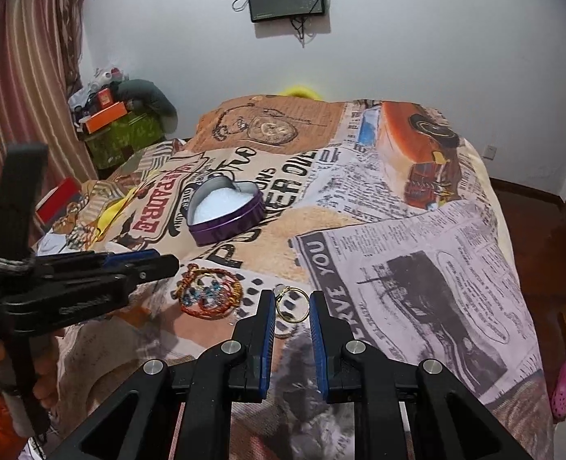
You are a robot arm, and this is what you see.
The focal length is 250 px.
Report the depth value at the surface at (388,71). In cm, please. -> 107.0
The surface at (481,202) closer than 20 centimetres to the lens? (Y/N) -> N.
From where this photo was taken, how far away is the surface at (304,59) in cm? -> 115.0
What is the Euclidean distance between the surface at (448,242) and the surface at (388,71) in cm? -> 124.6
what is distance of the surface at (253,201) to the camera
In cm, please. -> 29.6
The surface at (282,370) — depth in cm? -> 14.7
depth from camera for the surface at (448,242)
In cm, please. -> 25.3
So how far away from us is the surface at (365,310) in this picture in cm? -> 19.6
